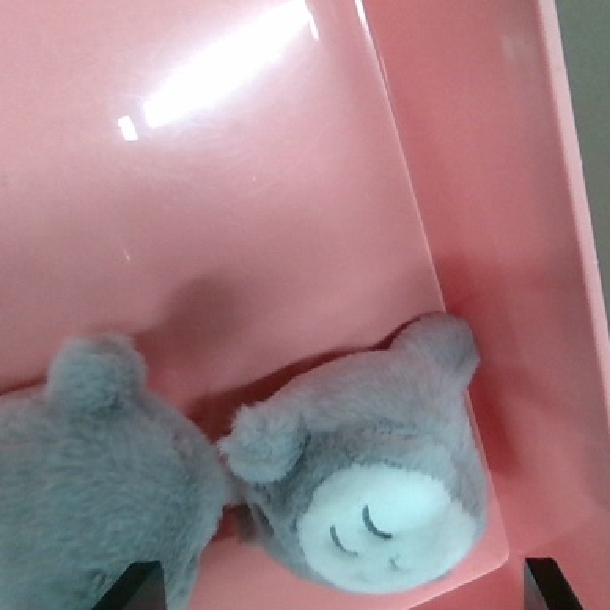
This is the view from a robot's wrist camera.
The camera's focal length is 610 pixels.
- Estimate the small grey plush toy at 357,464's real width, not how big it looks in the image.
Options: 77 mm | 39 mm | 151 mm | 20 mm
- 77 mm
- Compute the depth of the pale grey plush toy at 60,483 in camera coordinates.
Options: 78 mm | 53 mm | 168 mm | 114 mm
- 168 mm
